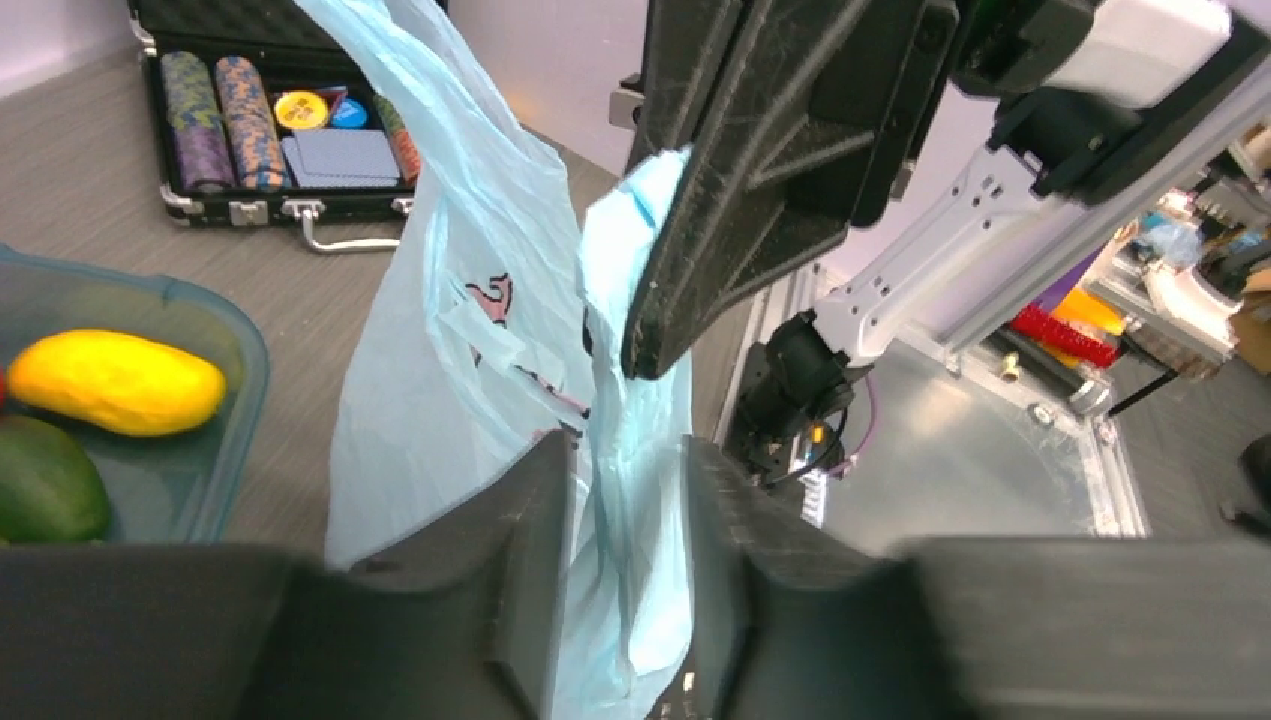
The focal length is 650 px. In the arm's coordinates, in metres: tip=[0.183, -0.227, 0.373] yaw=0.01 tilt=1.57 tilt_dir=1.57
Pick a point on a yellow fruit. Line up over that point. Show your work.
Yellow fruit: at (113, 378)
Where the gripper would land: (621, 441)
Offset right in the image ≈ -0.242 m
Offset up in the image ≈ 0.172 m
Image right, in the arm's axes = (cos(yaw), sin(yaw)) = (cos(0.01), sin(0.01)) = (1.000, 0.010)
Image up, in the arm's axes = (-sin(yaw), cos(yaw)) = (-0.010, 1.000)
Move = offset right · image right + offset up · image up = -0.242 · (1.000, 0.010) + 0.172 · (-0.010, 1.000) = (-0.244, 0.170) m
Goal = tip + move = (0.183, -0.227) + (-0.244, 0.170) = (-0.061, -0.057) m
Length of the move = √((-0.244)² + 0.170²) = 0.297 m
Lined up before the move (within 0.02 m)? 0.297 ≥ 0.02, so no
